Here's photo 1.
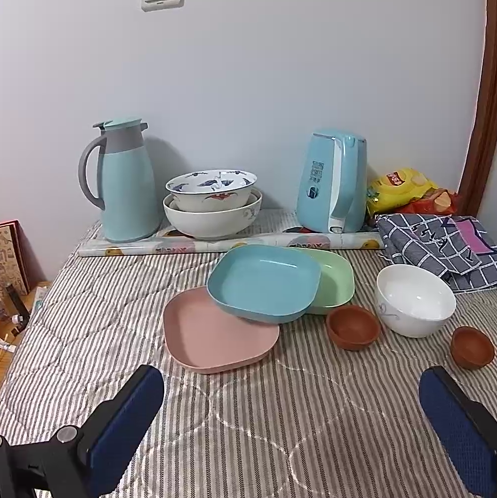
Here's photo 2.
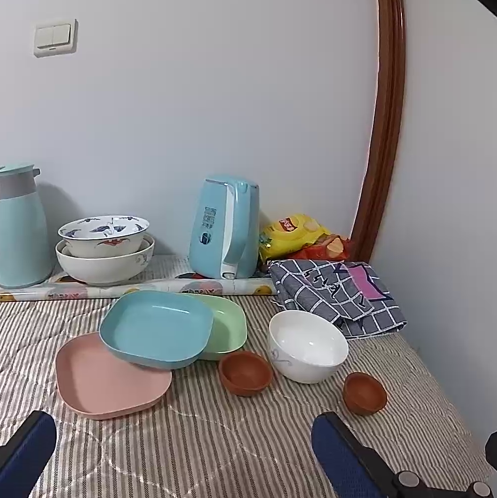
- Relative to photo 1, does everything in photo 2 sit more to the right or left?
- left
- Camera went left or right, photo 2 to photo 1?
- left
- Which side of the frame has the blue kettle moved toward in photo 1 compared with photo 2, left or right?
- right
